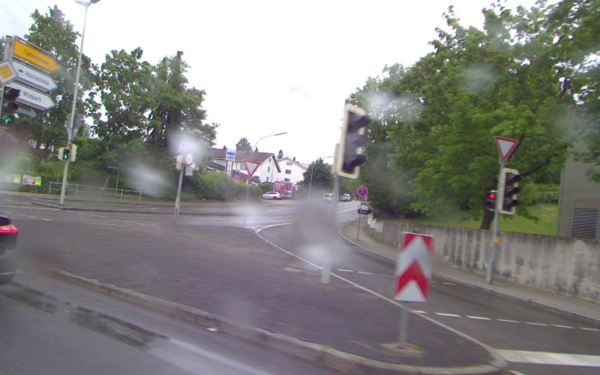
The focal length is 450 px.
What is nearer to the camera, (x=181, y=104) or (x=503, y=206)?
(x=503, y=206)

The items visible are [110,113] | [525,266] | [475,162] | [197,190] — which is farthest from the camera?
[197,190]

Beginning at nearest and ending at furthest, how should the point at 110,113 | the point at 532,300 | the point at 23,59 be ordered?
the point at 23,59, the point at 532,300, the point at 110,113

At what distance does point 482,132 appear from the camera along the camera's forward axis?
17.9 m

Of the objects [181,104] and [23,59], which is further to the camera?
[181,104]

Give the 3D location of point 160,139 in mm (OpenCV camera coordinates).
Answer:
(-15898, -5278, 50700)

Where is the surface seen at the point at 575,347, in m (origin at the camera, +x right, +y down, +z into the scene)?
(4.49, 2.51, 7.61)

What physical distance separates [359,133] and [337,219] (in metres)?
1.69

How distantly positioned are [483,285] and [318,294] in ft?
27.9

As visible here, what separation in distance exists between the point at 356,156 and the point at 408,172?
16.1 m

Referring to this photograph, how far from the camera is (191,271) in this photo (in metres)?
8.50

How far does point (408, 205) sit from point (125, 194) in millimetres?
27450

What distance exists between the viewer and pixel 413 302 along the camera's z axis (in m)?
5.19

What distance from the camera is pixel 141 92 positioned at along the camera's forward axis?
43.2m

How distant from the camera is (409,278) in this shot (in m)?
5.17

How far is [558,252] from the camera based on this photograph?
47.3 ft

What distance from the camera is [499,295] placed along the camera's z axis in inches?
519

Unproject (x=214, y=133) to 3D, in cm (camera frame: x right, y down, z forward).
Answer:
(-932, -563, 4841)

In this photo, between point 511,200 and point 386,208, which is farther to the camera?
point 386,208

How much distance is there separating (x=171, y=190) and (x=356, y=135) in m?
44.0

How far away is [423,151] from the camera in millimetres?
24666

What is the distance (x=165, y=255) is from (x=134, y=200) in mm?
34131

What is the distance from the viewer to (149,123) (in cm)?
4104
